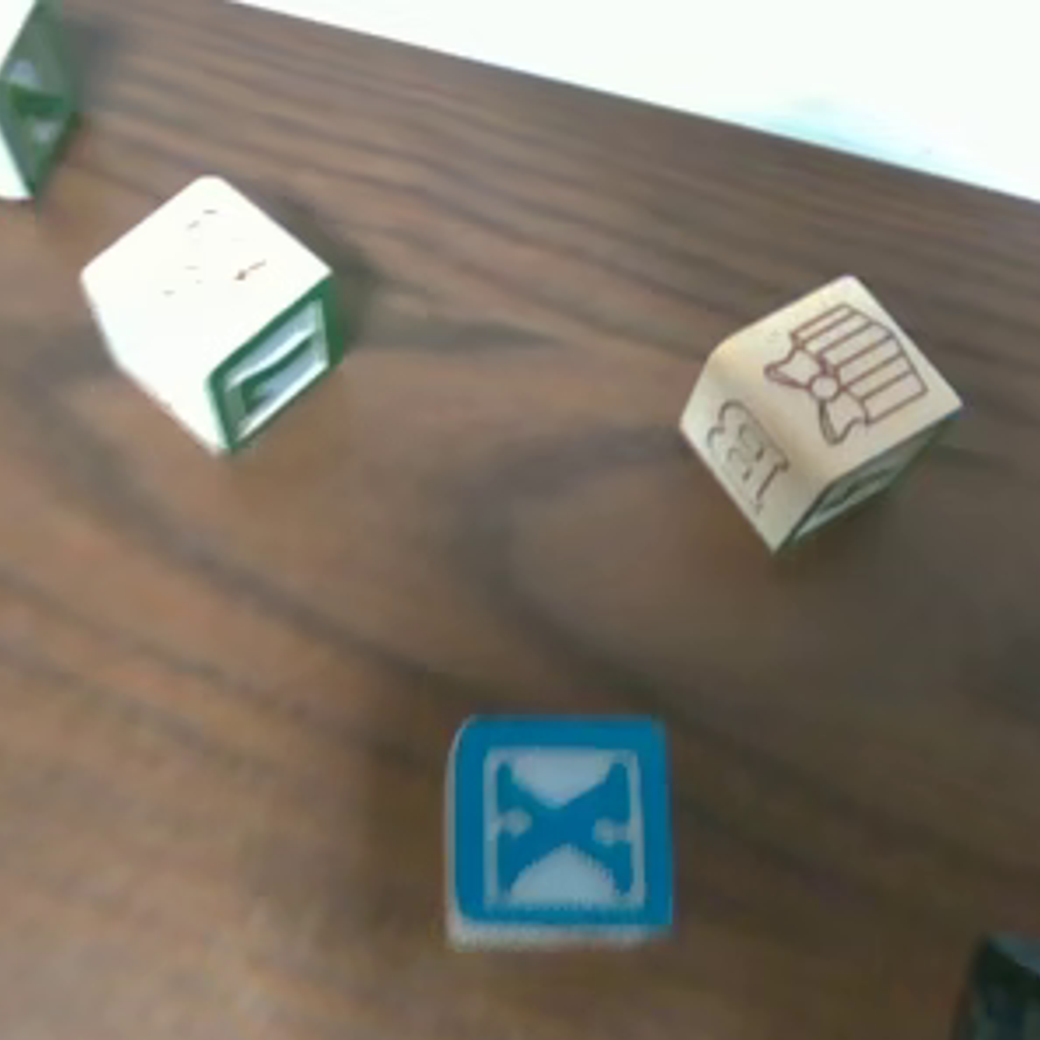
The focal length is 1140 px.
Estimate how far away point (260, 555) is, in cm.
20.6
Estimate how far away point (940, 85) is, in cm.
21.3
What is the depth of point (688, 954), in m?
0.18
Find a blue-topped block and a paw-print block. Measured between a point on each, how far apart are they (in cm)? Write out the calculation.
Blue-topped block: pixel (555, 835), depth ≈ 15.9 cm
Paw-print block: pixel (821, 404), depth ≈ 18.5 cm
Difference across the image ≈ 8.0 cm
Depth difference = 18.5 - 15.9 = 2.6 cm
Straight-line distance = √(difference across the image² + depth difference²) = √(8.0² + 2.6²) = 8.4 cm
